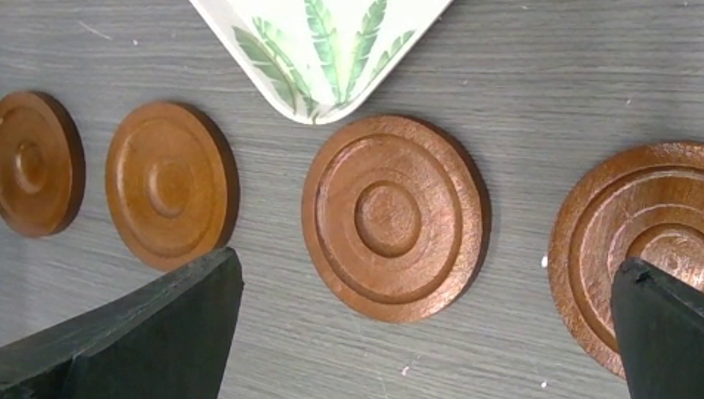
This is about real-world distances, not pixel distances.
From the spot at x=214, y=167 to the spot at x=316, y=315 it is 10.8 cm.
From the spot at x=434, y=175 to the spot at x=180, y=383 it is 21.3 cm.
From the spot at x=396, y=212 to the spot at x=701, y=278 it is 15.1 cm.
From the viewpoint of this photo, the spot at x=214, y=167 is 39.9 cm away.
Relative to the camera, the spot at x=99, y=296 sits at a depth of 49.3 cm.
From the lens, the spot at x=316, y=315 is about 38.1 cm away.
